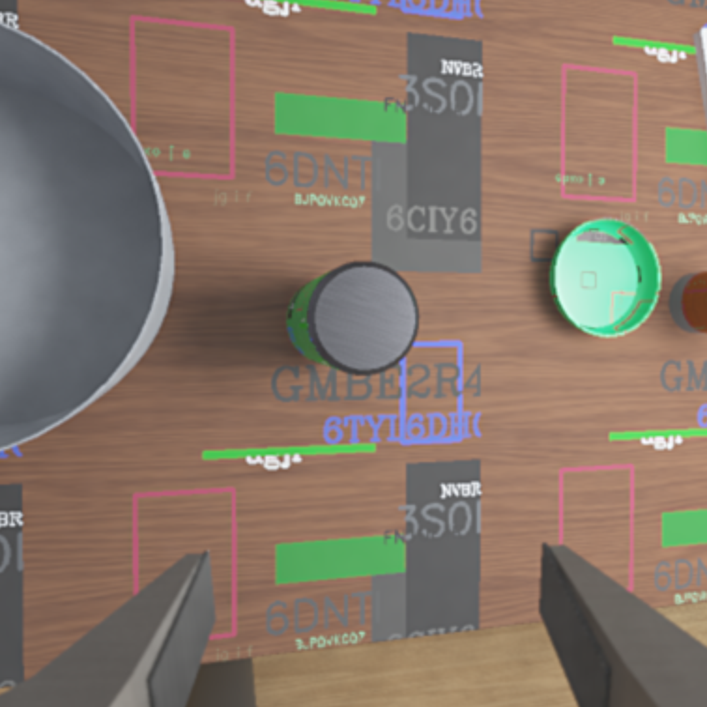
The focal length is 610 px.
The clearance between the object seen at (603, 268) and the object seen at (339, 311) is 5.7 in.
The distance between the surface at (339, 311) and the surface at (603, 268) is 10.8 in.
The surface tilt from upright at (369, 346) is 90 degrees.
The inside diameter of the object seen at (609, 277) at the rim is 3.7 in.
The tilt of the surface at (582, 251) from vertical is 90 degrees.
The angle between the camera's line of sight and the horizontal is 78 degrees.
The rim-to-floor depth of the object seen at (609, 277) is 0.7 in.
